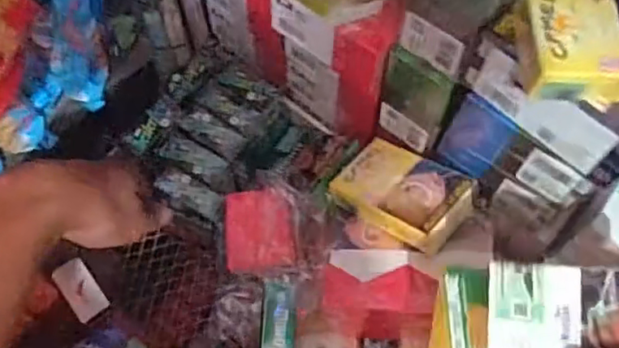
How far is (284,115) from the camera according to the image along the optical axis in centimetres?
52.8

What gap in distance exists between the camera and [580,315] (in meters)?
0.28

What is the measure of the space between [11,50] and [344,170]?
0.23 metres

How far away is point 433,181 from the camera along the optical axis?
409mm

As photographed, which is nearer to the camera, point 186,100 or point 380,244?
point 380,244

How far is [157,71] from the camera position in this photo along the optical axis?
0.54 meters

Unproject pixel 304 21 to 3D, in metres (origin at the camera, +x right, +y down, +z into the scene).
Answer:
(-0.004, -0.101, 0.395)

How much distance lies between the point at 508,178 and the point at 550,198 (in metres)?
0.03

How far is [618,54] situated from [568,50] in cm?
2.3

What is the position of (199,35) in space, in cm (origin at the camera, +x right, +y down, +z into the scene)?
(-9.8, -12.4, 53.1)

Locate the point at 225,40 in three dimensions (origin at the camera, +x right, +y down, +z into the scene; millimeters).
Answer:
(-74, -118, 526)

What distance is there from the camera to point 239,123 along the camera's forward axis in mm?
470

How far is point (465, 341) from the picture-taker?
12.58 inches

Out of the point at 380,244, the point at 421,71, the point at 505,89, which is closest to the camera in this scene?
the point at 505,89

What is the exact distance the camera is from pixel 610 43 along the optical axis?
0.923ft

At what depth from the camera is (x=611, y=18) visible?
0.29 metres

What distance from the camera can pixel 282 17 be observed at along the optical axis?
406 millimetres

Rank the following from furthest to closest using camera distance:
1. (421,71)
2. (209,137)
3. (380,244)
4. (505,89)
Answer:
(209,137) → (380,244) → (421,71) → (505,89)

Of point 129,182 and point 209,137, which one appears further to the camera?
point 209,137

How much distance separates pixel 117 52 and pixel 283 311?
257mm

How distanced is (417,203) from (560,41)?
15.4 cm

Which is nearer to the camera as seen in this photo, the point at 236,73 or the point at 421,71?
the point at 421,71

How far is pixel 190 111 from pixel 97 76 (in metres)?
0.09
